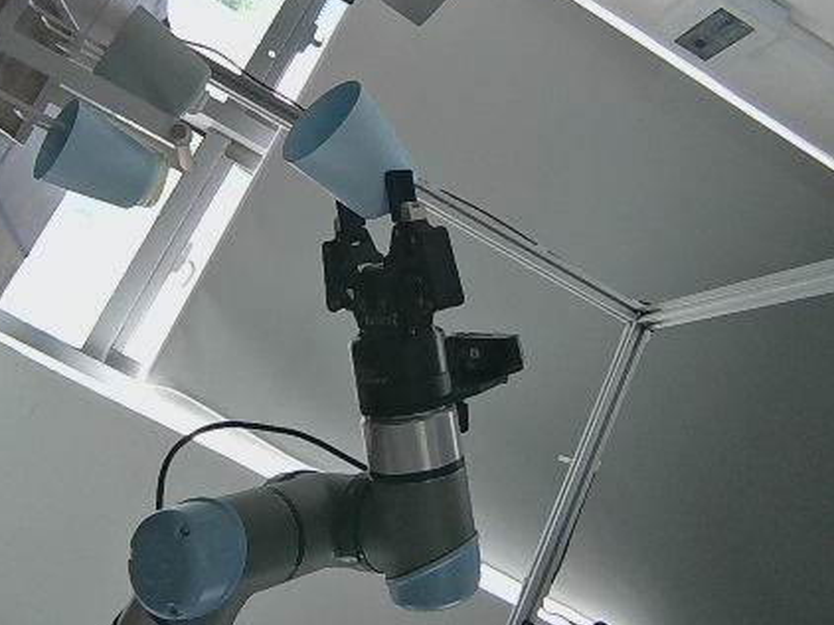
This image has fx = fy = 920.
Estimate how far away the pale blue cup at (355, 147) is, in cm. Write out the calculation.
Real size ≈ 7.0 cm
Endpoints: (326, 186), (381, 114)
Size in pixels = √((381 - 326)² + (186 - 114)²) = 91 px
Depth = focal length · real size / size in pixels = 920 · 7.0 / 91 = 70.8 cm
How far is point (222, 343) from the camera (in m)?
2.559
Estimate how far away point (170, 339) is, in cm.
253.4
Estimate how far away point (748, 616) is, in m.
2.874
